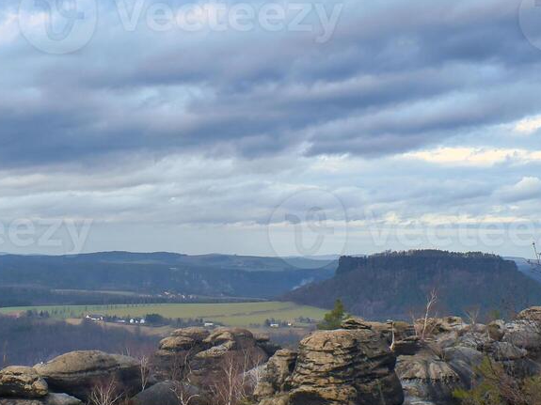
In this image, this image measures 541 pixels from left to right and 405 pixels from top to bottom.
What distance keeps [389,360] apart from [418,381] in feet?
27.9

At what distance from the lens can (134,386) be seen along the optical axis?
137ft

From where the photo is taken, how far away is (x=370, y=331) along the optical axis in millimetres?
30301

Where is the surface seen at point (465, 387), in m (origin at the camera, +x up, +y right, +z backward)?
(-9.89, 9.87, -38.54)

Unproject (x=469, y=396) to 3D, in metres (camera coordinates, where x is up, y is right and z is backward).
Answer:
(-9.57, 9.32, -35.69)

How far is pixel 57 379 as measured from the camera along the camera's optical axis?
3911cm

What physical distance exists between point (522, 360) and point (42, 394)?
28952mm

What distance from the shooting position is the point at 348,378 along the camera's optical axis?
27783 millimetres

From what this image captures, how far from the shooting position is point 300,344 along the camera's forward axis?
99.6 feet

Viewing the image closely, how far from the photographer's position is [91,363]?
4074 cm

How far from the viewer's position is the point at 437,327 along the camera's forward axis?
62431 millimetres

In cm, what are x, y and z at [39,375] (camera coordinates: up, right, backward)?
(-951, -1265, -3547)

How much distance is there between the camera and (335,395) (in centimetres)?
2707

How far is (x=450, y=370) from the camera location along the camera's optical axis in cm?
3831

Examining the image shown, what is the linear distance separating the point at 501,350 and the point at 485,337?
4.41 m
